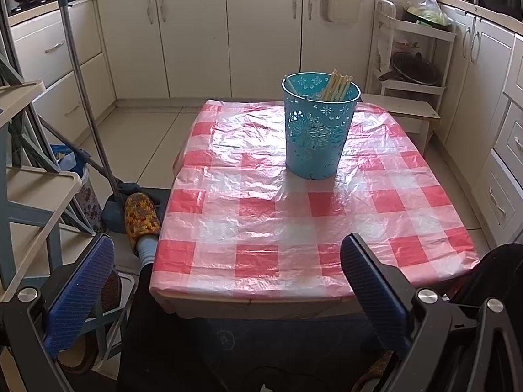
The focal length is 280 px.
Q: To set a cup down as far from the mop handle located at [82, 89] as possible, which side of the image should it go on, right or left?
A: right
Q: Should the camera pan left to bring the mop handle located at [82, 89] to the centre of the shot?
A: yes
